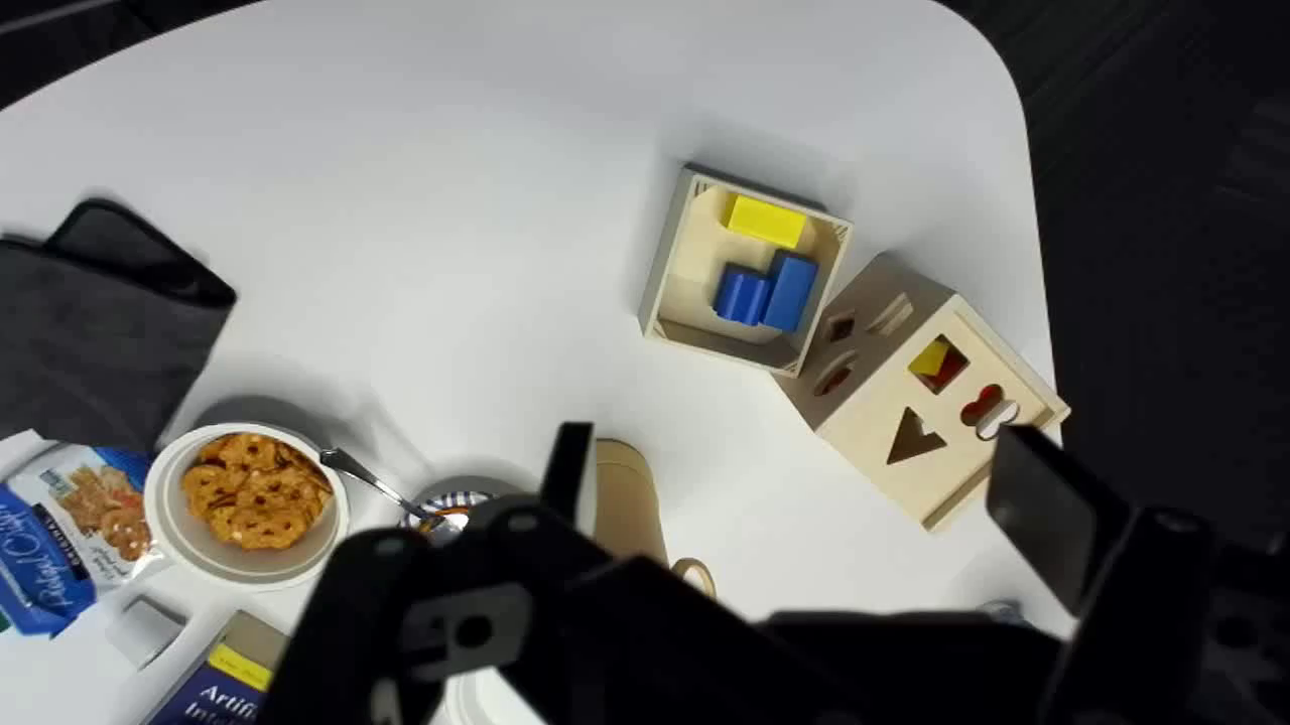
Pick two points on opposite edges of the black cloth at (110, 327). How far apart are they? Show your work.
Real size: about 18.6 cm
Edge pixels: (97, 444), (124, 209)
Size in the image = sqrt((124 - 97)^2 + (444 - 209)^2) = 237 px
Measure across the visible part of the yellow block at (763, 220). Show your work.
Real size: about 6.1 cm
Edge pixels: (729, 210), (801, 232)
Size in the image = sqrt((801 - 729)^2 + (232 - 210)^2) = 75 px
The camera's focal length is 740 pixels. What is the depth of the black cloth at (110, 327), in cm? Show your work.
Distance from the camera = focal length * real size / size in the image = 740 * 18.6 / 237 = 58.1 cm
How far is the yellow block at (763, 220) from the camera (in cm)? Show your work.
Distance from the camera = focal length * real size / size in the image = 740 * 6.1 / 75 = 60.2 cm
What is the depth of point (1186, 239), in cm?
159.8
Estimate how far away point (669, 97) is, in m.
0.581
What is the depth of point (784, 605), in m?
0.761
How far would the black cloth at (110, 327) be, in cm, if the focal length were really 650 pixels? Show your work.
Distance from the camera = focal length * real size / size in the image = 650 * 18.6 / 237 = 51.0 cm
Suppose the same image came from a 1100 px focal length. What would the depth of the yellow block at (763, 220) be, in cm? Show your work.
Distance from the camera = focal length * real size / size in the image = 1100 * 6.1 / 75 = 89.5 cm
